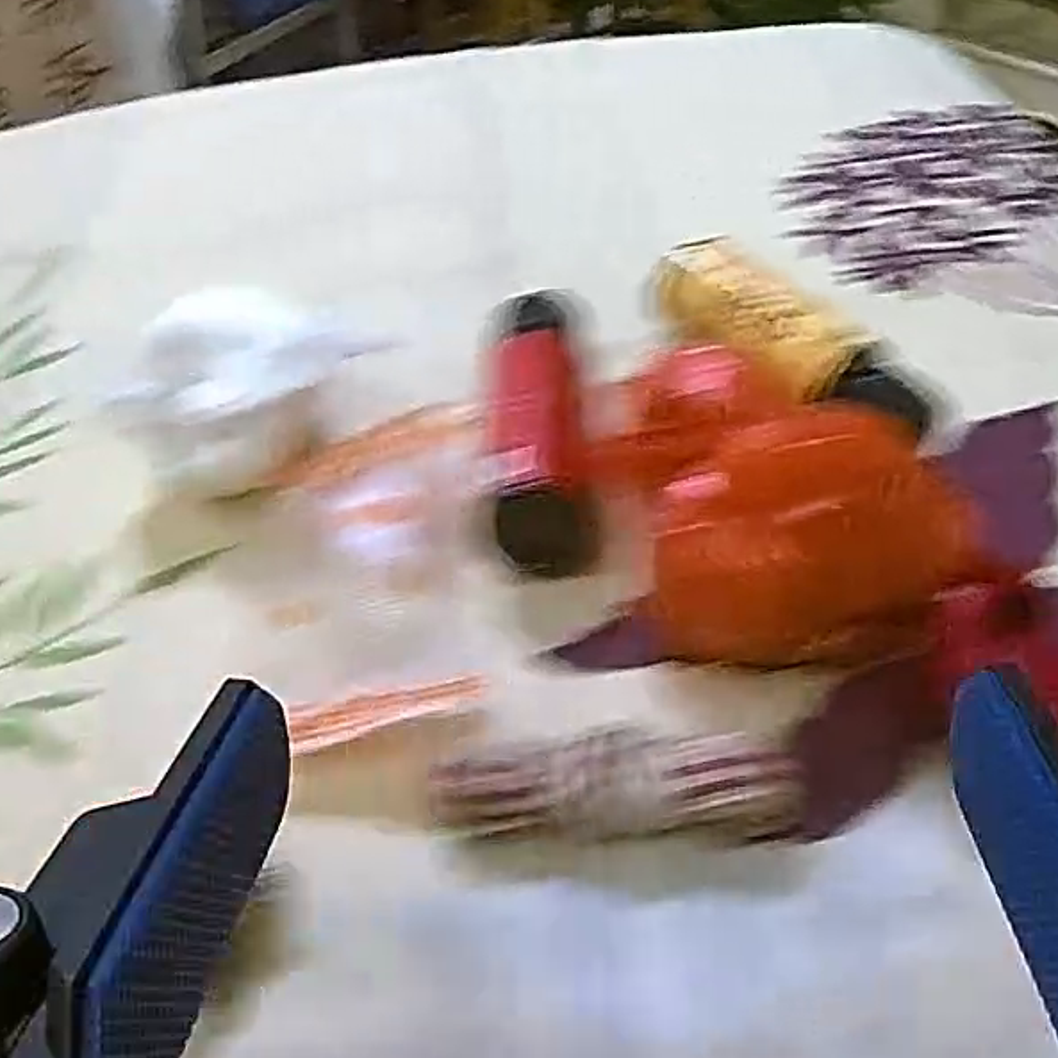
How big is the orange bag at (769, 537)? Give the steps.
Actual span ≈ 5.4 cm
Edges: (653, 548), (971, 519)
Apparent span = √((971 - 653)² + (548 - 519)²) = 319 px
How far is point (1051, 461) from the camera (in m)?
0.228
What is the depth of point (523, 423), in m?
0.212
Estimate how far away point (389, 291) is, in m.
0.283
